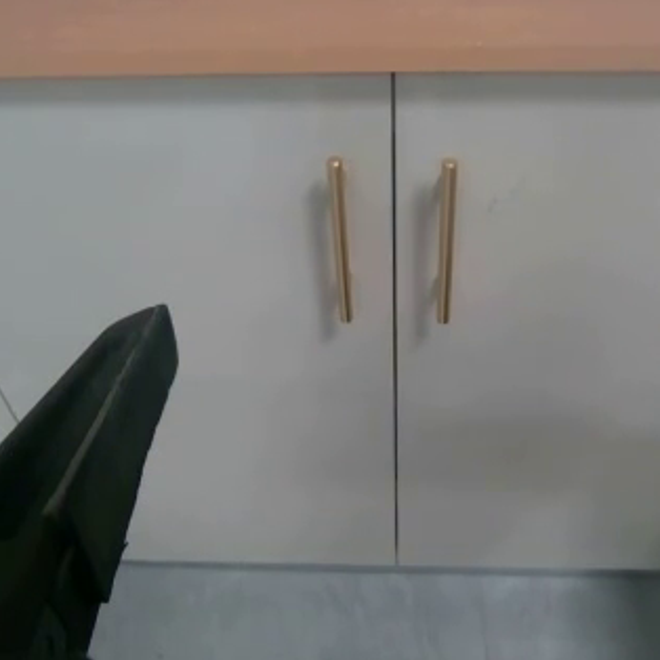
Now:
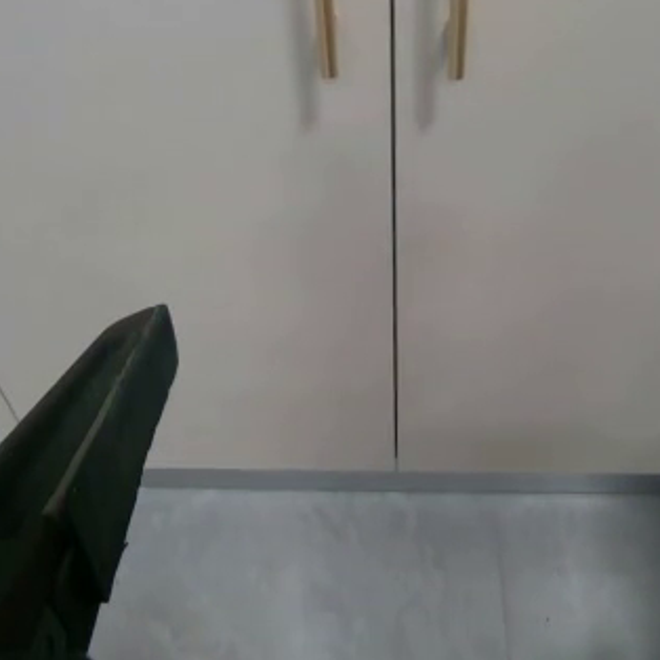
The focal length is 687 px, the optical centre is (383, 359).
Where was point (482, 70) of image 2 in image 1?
[464, 306]
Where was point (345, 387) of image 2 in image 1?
[354, 506]
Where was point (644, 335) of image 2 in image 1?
[600, 474]
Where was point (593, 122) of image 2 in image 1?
[552, 339]
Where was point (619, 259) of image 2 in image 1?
[577, 424]
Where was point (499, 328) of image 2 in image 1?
[481, 468]
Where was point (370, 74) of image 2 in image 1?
[377, 308]
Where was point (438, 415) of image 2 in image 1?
[431, 526]
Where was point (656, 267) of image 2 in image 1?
[608, 430]
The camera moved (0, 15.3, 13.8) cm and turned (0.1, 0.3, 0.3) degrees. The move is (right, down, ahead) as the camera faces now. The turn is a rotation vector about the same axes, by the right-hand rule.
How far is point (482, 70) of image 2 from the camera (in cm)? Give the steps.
Same point in image 1: (464, 306)
Lens distortion: small
Without the rotation = (464, 306) rotated by (-0.1, -0.3, -0.3) degrees = (460, 307)
Shift in y = 307 - 70 = 237 px
Pixels from centre = 307 - 359 = -52 px
Depth = (focal length × move down - pixels from centre × move ahead) / shift = (687 × 15.3 - (-52) × 13.8) / 237 = (10511.1 - (-717.6)) / 237 = 11228.7 / 237 = 47.4 cm
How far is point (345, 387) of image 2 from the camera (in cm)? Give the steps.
Same point in image 1: (354, 506)
Lens distortion: small
Without the rotation = (354, 506) rotated by (-0.1, -0.3, -0.3) degrees = (351, 507)
Shift in y = 507 - 387 = 120 px
Pixels from centre = 507 - 359 = 148 px
Depth = (focal length × move down - pixels from centre × move ahead) / shift = (687 × 15.3 - 148 × 13.8) / 120 = (10511.1 - 2042.4) / 120 = 8468.7 / 120 = 70.6 cm
